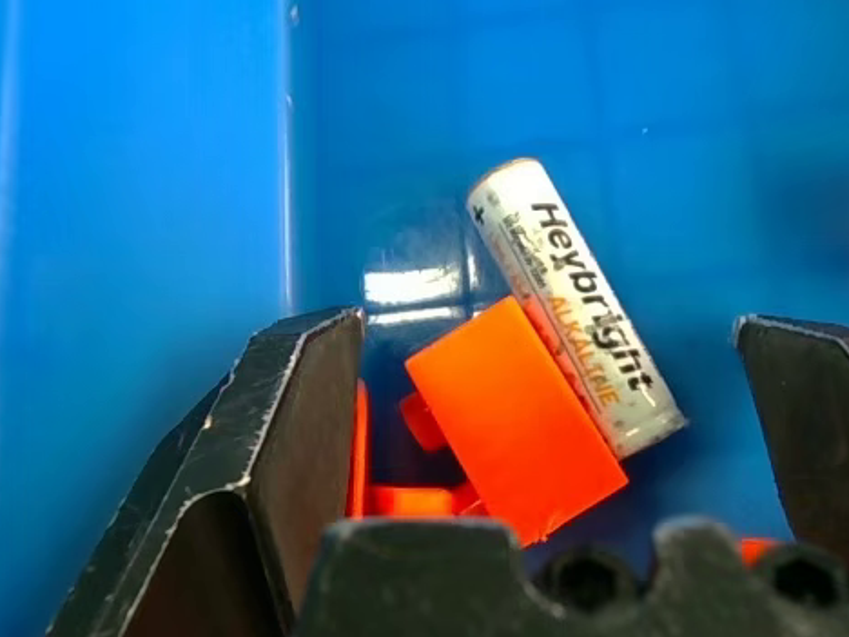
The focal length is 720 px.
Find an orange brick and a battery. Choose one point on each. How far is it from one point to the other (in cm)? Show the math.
Orange brick: pixel (514, 418), depth: about 10.8 cm
Battery: pixel (577, 329), depth: about 11.6 cm
Difference in the image plane: about 1.7 cm
Depth difference = 11.6 - 10.8 = 0.8 cm
Total distance = sqrt(difference in the image plane^2 + depth difference^2) = sqrt(1.7^2 + 0.8^2) = 1.9 cm
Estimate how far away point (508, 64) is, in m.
0.14
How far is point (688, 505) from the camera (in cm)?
11.4
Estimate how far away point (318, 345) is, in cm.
7.9
